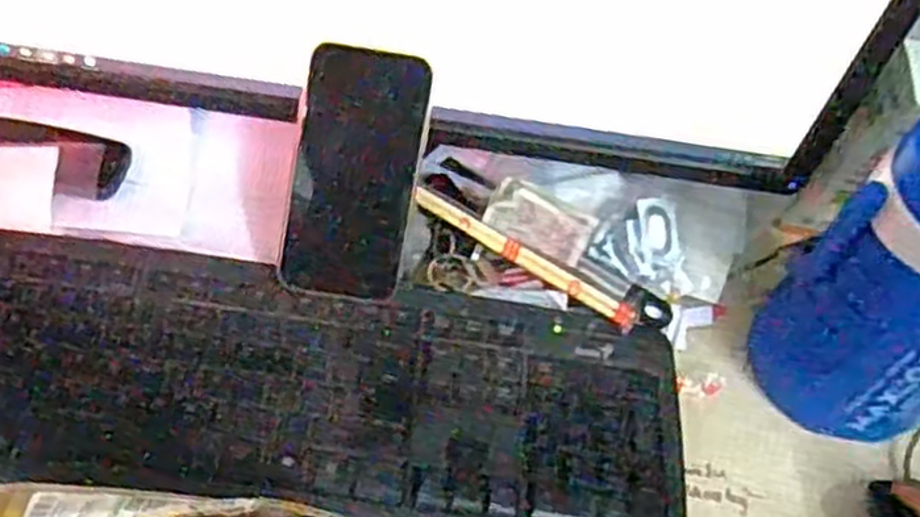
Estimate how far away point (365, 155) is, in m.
0.52
